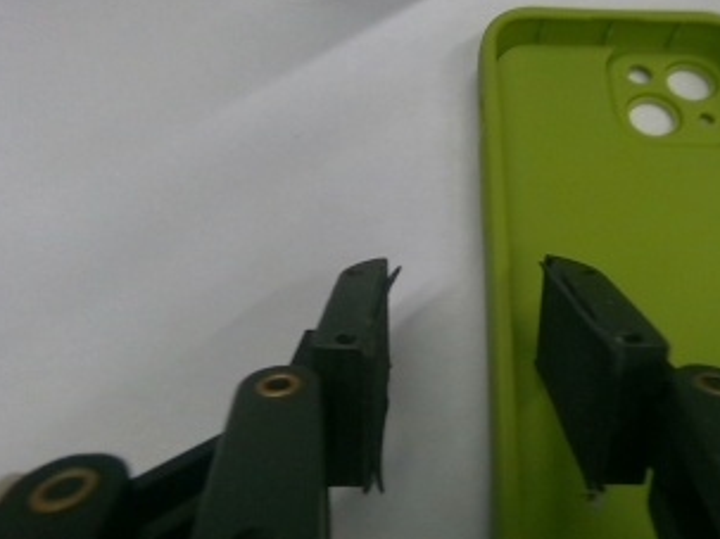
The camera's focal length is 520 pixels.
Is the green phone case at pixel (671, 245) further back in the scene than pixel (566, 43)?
No.
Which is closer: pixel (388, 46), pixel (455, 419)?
Pixel (455, 419).
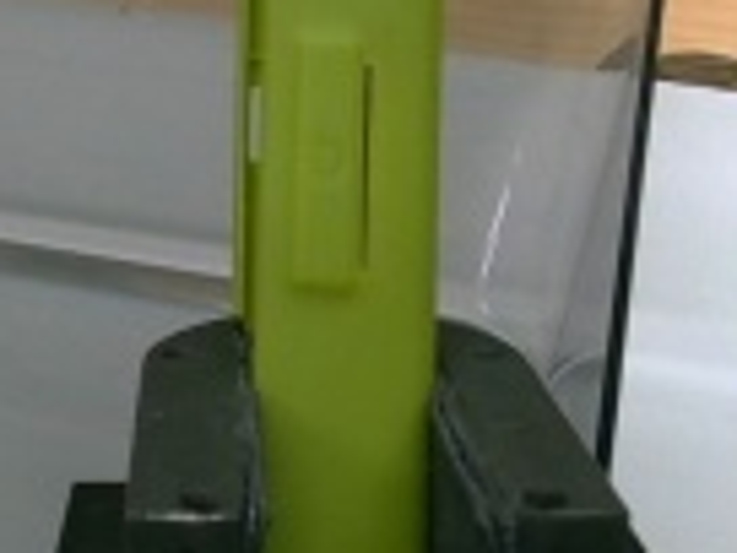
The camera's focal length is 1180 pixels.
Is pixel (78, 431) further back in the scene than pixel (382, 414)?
Yes.
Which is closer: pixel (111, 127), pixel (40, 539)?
Pixel (40, 539).
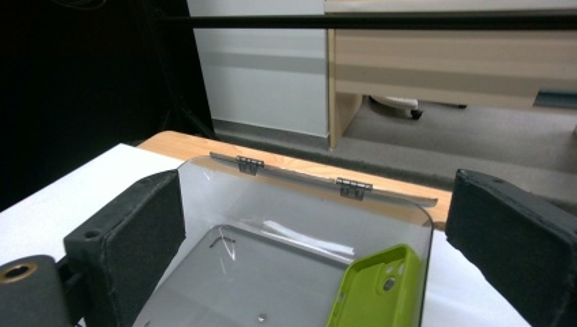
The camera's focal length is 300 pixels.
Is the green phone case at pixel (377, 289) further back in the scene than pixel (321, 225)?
No.
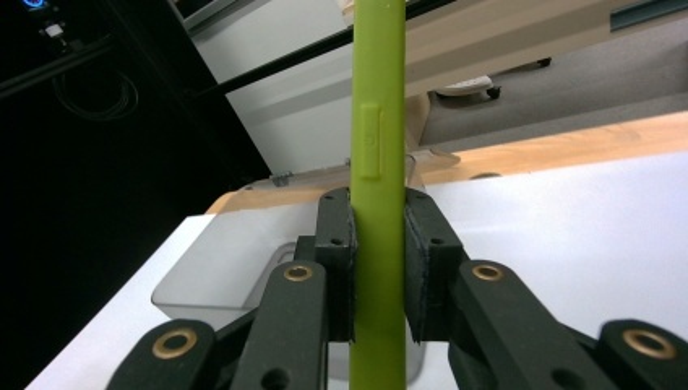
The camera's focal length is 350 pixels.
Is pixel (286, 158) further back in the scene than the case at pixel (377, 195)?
Yes.
